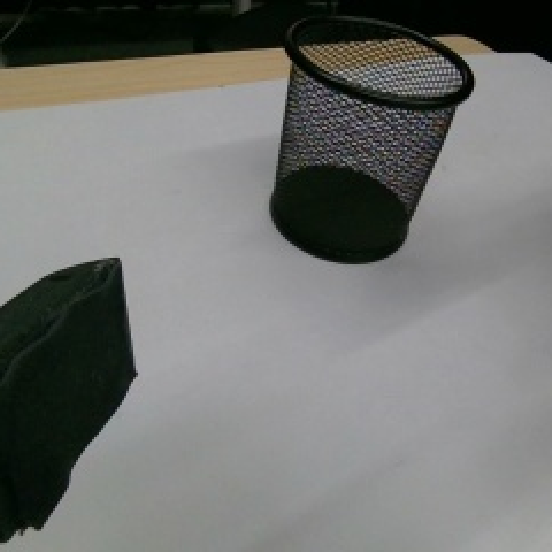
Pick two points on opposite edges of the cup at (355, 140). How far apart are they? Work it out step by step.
Real size ~ 7.7 cm
Edge pixels: (282, 134), (440, 148)
Apparent size = sqrt((440 - 282)**2 + (148 - 134)**2) = 159 px
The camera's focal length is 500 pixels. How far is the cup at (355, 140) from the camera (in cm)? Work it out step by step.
Distance from the camera = focal length * real size / apparent size = 500 * 7.7 / 159 = 24.2 cm
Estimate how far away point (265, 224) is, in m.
0.279
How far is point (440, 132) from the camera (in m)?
0.231
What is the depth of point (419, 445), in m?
0.203
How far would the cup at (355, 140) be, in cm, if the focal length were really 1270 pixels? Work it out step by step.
Distance from the camera = focal length * real size / apparent size = 1270 * 7.7 / 159 = 61.5 cm
